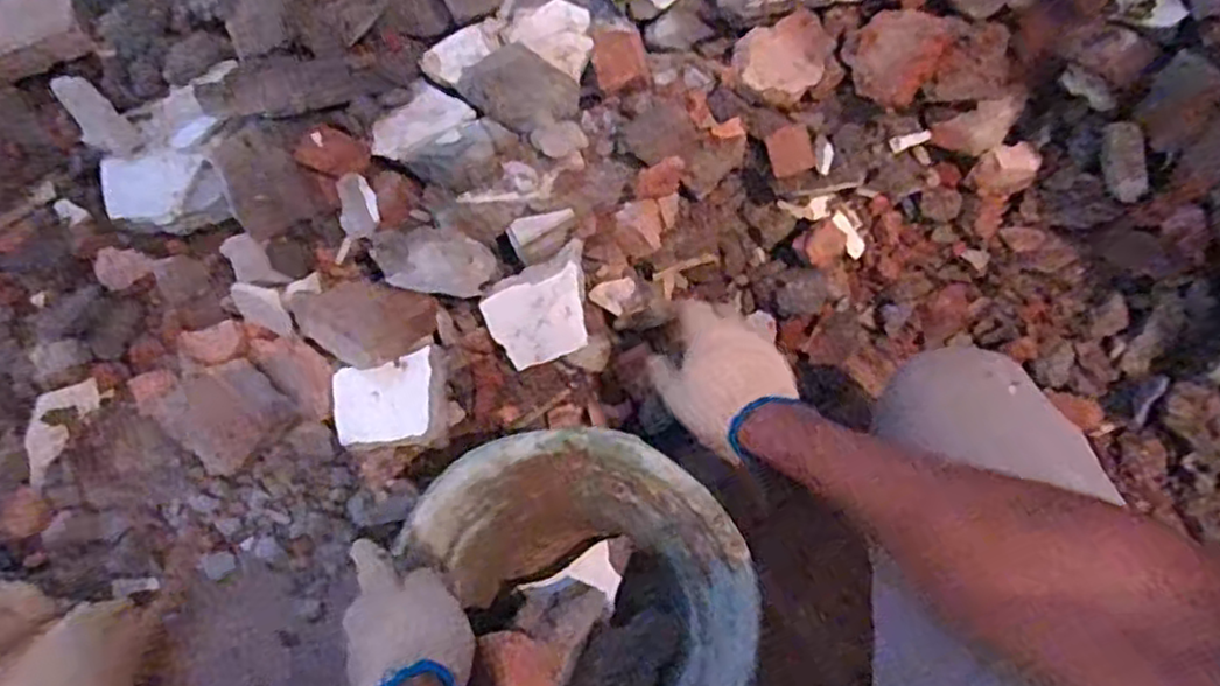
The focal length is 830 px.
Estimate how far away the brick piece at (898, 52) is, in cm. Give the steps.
Edges: (918, 10), (867, 99)
True size ≈ 9.1 cm
Size in the image = √((918 - 867)² + (99 - 10)²) = 103 px
Distance = focal length × true size / size in the image = 830 × 9.1 / 103 = 73.3 cm
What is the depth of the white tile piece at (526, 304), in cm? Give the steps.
Edges: (478, 307), (582, 249)
True size ≈ 10.9 cm
Size in the image = √((582 - 478)² + (307 - 249)²) = 119 px
Distance = focal length × true size / size in the image = 830 × 10.9 / 119 = 76.0 cm
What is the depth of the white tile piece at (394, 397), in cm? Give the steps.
Edges: (332, 395), (443, 395)
True size ≈ 9.7 cm
Size in the image = 443 - 332 = 111 px
Distance = focal length × true size / size in the image = 830 × 9.7 / 111 = 72.5 cm
